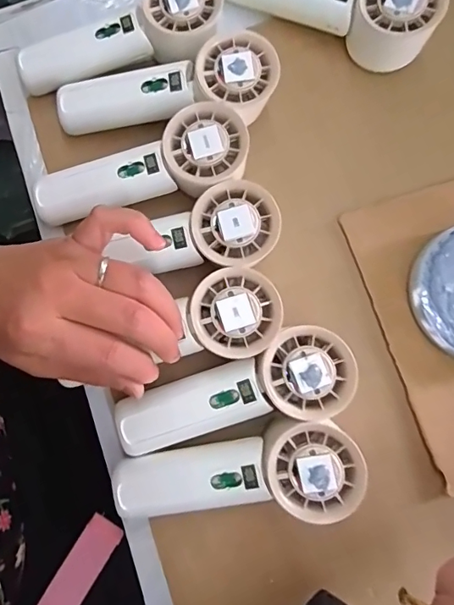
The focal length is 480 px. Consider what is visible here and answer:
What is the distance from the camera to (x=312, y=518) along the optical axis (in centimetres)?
31.5

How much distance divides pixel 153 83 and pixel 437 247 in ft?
0.781

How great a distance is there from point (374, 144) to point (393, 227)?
6.6cm

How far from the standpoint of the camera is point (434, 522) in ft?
1.237

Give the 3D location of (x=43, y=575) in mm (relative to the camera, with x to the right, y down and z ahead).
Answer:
(-167, 234, 433)

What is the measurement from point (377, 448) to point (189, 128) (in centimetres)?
26.1

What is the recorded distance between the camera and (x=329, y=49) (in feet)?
1.229

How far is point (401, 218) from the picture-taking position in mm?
380

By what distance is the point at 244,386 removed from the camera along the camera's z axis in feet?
1.068

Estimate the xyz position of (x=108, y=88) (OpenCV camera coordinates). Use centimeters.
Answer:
(-8.9, -16.0, 32.3)

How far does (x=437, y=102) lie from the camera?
0.385m

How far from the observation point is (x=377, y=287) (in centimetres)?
37.5

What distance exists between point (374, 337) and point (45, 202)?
25.5 cm

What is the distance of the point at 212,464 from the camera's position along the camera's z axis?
0.326 meters

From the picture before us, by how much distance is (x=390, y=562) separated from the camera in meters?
0.374

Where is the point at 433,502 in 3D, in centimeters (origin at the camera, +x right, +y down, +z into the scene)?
(13.4, 13.0, 37.7)

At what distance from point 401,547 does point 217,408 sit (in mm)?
164
